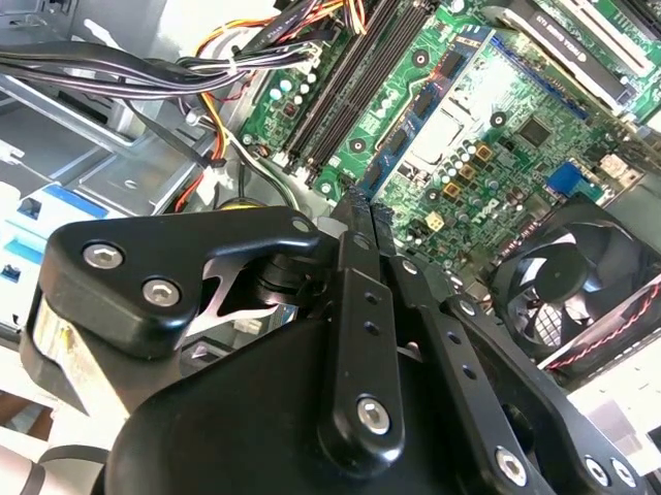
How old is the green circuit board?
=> Can't tell from the photo.
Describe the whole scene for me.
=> A black gripper reaches into an open computer case and holds a blue stick with dark chips above a green circuit board. A black fan sits to the right, and bundles of colored cables run across the upper left. The metal inside of the case shows on the left.
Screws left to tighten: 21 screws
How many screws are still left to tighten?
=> There are 21 screws left to tighten.
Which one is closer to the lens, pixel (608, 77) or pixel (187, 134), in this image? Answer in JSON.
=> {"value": "pixel (608, 77)"}
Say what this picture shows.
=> It shows a black gripper holding a blue circuit stick over the green board inside an open computer.
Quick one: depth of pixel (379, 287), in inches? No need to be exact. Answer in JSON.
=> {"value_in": 4}
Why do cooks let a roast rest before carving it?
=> Resting helps the meat keep more of its juices when it is cut.
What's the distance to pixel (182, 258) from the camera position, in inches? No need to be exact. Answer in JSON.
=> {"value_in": 3}
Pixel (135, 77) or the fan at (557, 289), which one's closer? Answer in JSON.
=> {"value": "pixel (135, 77)"}
